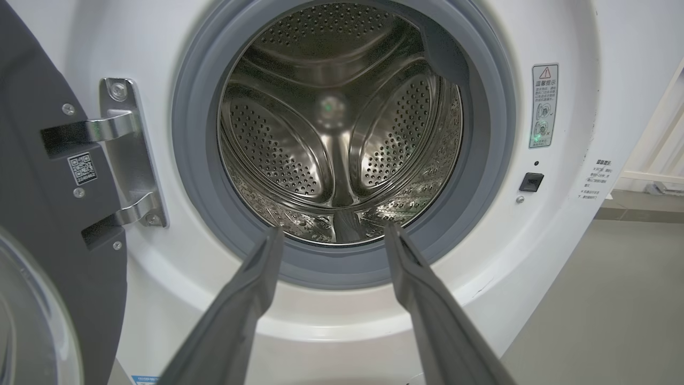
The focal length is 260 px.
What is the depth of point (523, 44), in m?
0.218
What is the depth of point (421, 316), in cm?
6.7
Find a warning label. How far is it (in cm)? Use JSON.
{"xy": [545, 71], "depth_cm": 23.1}
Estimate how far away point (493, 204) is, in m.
0.299
